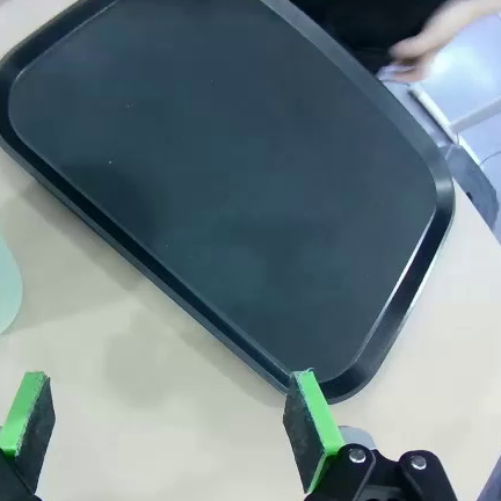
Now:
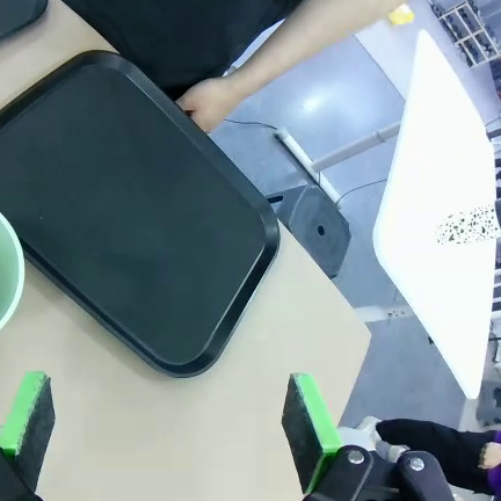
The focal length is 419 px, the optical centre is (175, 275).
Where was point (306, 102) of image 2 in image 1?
[437, 61]
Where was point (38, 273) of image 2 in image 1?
[107, 244]
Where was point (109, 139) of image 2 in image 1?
[213, 53]
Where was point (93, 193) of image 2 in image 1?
[191, 125]
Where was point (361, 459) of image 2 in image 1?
on the gripper
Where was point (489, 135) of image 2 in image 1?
out of view
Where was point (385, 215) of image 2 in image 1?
out of view
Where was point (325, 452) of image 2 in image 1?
on the gripper
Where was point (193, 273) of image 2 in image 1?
[342, 245]
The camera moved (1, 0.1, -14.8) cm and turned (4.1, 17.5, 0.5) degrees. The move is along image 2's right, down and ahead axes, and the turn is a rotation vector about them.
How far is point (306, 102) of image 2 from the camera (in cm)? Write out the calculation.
Same point in image 1: (437, 61)
Lens distortion: too large to triangulate
Depth ≈ 211.5 cm
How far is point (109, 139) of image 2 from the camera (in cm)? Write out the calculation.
Same point in image 1: (213, 53)
Lens distortion: too large to triangulate
Depth ≈ 44.6 cm
